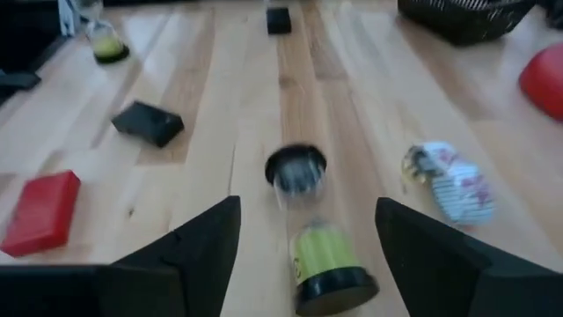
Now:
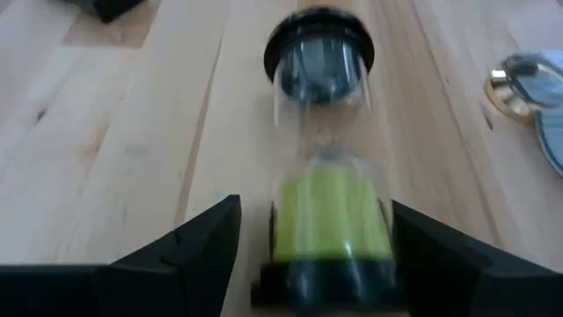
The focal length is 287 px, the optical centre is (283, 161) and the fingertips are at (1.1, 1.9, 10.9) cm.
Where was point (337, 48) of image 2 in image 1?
[306, 163]
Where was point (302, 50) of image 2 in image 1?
[288, 167]
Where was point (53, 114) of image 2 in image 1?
[138, 210]
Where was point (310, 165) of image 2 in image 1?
[306, 231]
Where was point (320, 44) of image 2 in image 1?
[297, 163]
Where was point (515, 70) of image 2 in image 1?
[415, 155]
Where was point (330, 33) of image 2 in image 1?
[302, 156]
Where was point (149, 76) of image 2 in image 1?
[192, 181]
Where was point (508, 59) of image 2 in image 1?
[411, 148]
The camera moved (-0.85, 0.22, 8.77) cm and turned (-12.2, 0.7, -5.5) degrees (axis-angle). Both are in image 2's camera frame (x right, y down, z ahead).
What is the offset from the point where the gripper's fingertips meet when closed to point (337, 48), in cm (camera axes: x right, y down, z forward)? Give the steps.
Match in image 1: (306, 163)
Lens distortion: small
Without the rotation = (306, 163) rotated by (12.2, -0.7, 5.5) degrees = (306, 103)
Shift in y = 103 − 48 = 55 px
Pixels from centre = 103 − 161 = -58 px
Depth = (focal length × move down − pixels from centre × move ahead) ÷ shift = (287 × 0.22 − (-58) × 8.77) ÷ 55 = (63.14 − (-508.66)) ÷ 55 = 571.8 ÷ 55 = 10.4 cm
Right of the camera = (x − centre x) × depth ÷ focal length = (337 − 283) × 10.4 ÷ 287 = 2.0 cm
Down from the camera = (y − centre y) × depth ÷ focal length = (48 − 161) × 10.4 ÷ 287 = -4.1 cm
Offset = (right, down, depth) − fingertips = (2.0, -4.1, 10.4) − (1.1, 1.9, 10.9) = (0.9, -6.0, -0.5) cm
Between the fingers? no
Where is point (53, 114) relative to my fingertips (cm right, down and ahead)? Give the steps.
Match in image 1: (138, 210)
Lens distortion: small
Without the rotation = (138, 210) rotated by (12.2, -0.7, 5.5) degrees = (134, 134)
Shift in x = 134 − 53 = 81 px
Pixels from centre = 134 − 283 = -149 px
Depth = (focal length × move right − pixels from centre × move ahead) ÷ shift = (287 × (-0.85) − (-149) × 8.77) ÷ 81 = (-243.95 − (-1306.73)) ÷ 81 = 1062.78 ÷ 81 = 13.1 cm
Right of the camera = (x − centre x) × depth ÷ focal length = (53 − 283) × 13.1 ÷ 287 = -10.5 cm
Down from the camera = (y − centre y) × depth ÷ focal length = (114 − 161) × 13.1 ÷ 287 = -2.1 cm
Offset = (right, down, depth) − fingertips = (-10.5, -2.1, 13.1) − (1.1, 1.9, 10.9) = (-11.6, -4.0, 2.2) cm
Between the fingers? no
